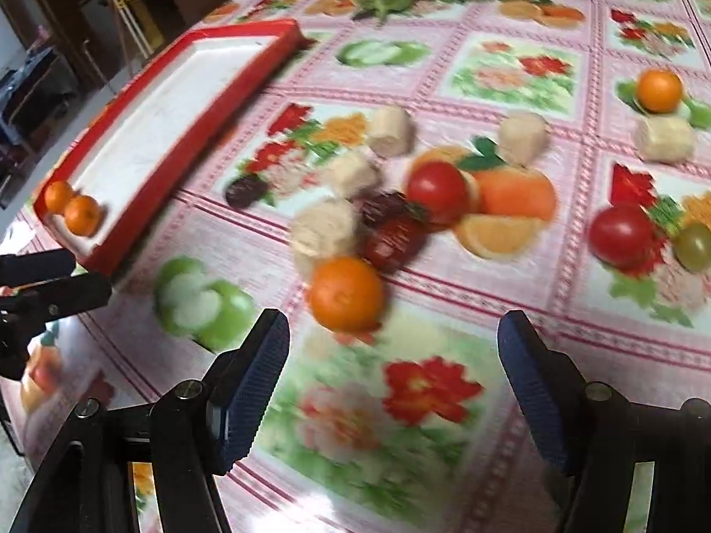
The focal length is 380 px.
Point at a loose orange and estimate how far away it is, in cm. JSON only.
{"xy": [346, 294], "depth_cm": 15.4}
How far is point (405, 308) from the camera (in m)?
0.173
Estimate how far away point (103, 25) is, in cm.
275.5
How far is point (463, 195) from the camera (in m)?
0.183
